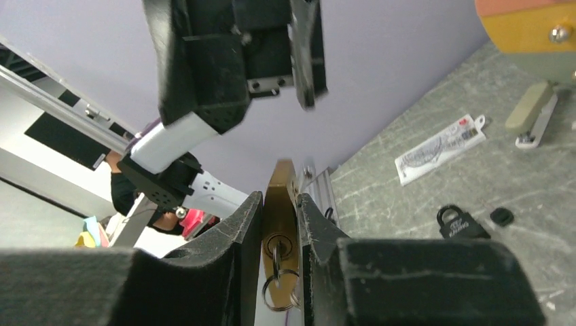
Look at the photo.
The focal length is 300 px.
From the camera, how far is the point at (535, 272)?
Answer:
about 1.3 inches
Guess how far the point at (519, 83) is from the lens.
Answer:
about 21.0 inches
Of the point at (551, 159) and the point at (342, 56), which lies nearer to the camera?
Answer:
the point at (551, 159)
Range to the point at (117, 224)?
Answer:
about 112.4 inches
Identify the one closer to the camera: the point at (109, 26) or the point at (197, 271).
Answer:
the point at (197, 271)
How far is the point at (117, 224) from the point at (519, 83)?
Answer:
about 127.5 inches
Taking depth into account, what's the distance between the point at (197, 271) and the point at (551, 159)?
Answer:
about 21.1 inches
